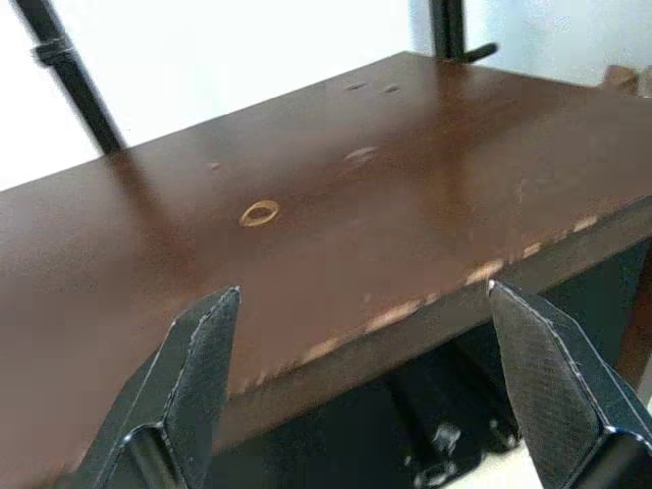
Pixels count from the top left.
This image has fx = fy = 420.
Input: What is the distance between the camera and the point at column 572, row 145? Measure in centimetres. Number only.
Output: 39.2
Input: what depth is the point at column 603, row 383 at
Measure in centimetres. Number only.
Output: 7.2
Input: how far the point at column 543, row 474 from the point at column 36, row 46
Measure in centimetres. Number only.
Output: 89.0
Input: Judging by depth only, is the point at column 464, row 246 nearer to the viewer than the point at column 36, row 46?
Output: yep
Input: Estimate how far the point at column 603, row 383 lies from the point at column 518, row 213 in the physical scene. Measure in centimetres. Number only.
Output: 27.7
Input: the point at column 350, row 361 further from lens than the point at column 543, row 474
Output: yep
